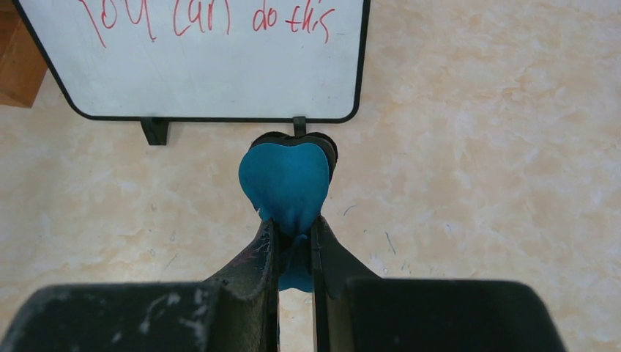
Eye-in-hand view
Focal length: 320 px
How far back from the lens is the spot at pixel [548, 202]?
The depth is 34.6 centimetres.
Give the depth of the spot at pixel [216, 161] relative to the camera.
The depth is 34.7 centimetres.
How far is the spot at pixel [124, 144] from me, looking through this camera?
34.8 centimetres from the camera.
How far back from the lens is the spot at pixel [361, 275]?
The spot at pixel [361, 275] sits about 8.0 centimetres away.
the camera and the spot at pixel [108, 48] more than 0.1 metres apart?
Yes.
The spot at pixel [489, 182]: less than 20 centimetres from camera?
No.
